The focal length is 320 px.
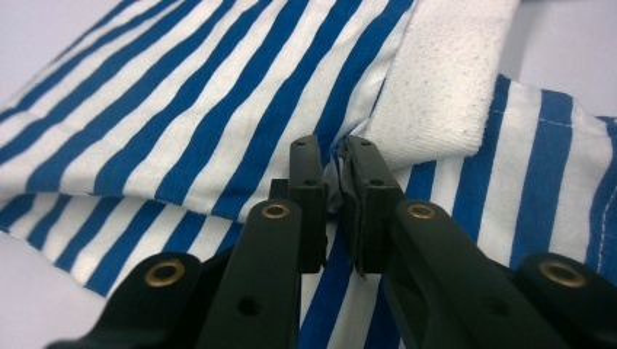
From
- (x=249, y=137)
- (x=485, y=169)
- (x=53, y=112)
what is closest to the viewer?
(x=485, y=169)

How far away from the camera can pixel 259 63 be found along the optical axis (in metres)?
0.140

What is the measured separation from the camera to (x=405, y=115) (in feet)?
0.320

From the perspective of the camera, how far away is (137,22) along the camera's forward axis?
0.539ft

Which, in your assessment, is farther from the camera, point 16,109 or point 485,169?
point 16,109

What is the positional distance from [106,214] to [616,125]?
175 millimetres

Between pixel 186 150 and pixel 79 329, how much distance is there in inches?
2.86

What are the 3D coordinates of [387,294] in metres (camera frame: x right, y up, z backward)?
(0.020, -0.031, -0.081)

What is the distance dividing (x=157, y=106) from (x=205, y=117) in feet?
0.081

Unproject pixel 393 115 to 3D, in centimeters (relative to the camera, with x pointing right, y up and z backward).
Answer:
(2.7, 1.9, -9.9)

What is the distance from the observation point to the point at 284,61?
13.7 cm

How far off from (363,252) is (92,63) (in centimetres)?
16.1

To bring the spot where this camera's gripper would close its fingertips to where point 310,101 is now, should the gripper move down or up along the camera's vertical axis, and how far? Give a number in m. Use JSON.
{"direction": "up", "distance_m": 0.029}

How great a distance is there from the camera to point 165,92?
14.0 centimetres

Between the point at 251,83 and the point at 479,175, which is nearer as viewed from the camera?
the point at 479,175

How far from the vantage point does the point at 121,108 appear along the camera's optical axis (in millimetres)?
140

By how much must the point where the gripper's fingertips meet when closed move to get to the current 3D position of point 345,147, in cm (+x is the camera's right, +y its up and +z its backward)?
(0.2, 1.1, 1.1)

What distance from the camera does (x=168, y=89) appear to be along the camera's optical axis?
0.141 meters

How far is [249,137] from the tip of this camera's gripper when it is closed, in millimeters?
39

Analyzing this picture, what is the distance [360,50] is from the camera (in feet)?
0.388

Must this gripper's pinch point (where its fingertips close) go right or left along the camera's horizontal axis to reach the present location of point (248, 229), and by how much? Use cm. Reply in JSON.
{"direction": "left", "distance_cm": 2.3}

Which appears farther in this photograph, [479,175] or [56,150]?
[56,150]

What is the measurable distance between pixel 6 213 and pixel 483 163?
0.611 ft

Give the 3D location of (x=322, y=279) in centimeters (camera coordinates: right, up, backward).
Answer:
(0.4, -3.2, -9.6)

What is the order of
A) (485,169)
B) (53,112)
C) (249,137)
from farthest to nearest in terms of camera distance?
(53,112) > (249,137) > (485,169)

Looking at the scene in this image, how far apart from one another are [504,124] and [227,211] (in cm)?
9.7

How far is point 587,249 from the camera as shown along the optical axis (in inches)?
3.47
